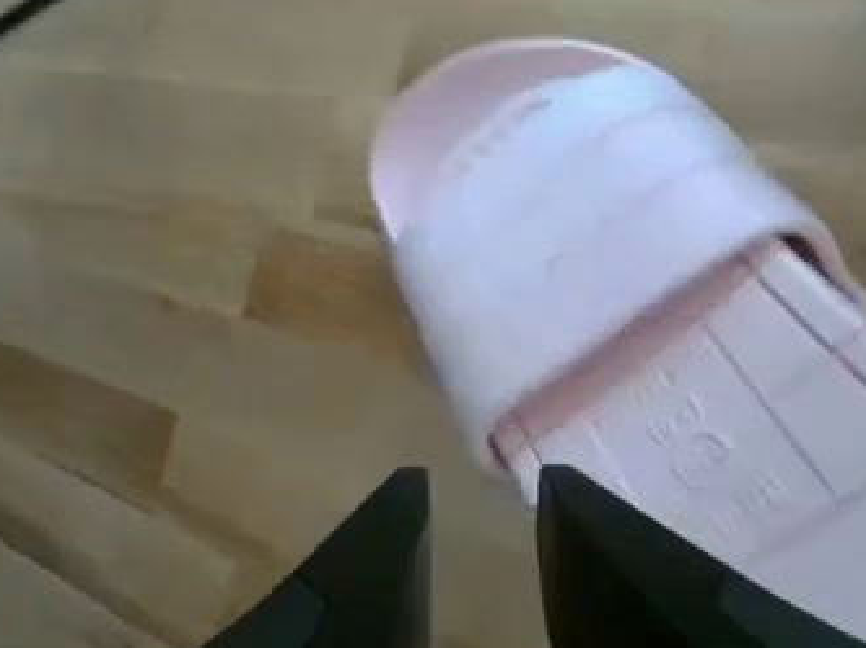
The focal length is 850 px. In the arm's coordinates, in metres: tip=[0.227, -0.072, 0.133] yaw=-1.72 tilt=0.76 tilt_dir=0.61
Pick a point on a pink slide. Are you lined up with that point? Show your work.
Pink slide: pixel (709, 382)
Where the gripper would land, going straight down: (690, 499)
Error right in the image: about 0.005 m
Error up in the image: about 0.026 m
Image right, in the arm's axes = (cos(yaw), sin(yaw)) = (cos(-1.72), sin(-1.72)) = (-0.149, -0.989)
Image up, in the arm's axes = (-sin(yaw), cos(yaw)) = (0.989, -0.149)
Move = error right * image right + error up * image up = 0.005 * (-0.149, -0.989) + 0.026 * (0.989, -0.149) = (0.025, -0.009) m
New position = tip + move = (0.227, -0.072) + (0.025, -0.009) = (0.252, -0.081) m
Distance to move = sqrt(0.025^2 + (-0.009)^2) = 0.027 m
Lined up (within 0.02 m)? 0.027 >= 0.02, so no
